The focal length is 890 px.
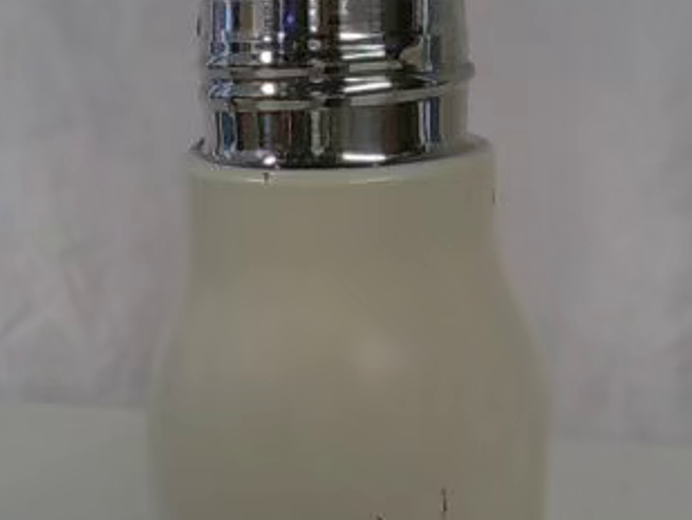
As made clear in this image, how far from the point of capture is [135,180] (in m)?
0.558

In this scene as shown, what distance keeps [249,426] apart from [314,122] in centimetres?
4.6

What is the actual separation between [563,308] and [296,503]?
0.414m

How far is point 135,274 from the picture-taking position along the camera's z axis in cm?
57.4

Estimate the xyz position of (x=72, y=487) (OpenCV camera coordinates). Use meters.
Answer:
(-0.139, 0.116, 0.437)

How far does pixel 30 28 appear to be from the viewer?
55.0 cm

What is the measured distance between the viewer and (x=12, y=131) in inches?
22.40

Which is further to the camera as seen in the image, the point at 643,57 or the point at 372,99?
the point at 643,57

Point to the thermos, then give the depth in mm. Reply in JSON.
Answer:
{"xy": [348, 469], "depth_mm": 126}

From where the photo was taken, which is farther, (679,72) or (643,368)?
(643,368)

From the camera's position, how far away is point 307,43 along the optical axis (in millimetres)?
124

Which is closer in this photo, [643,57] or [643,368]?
[643,57]

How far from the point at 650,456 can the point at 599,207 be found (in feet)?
0.459

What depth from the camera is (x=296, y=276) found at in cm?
12.8

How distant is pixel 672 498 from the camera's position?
1.357 ft

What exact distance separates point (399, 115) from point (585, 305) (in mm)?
398

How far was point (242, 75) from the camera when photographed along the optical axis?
144 millimetres

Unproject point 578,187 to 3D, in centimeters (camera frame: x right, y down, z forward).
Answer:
(12.9, -4.0, 50.1)
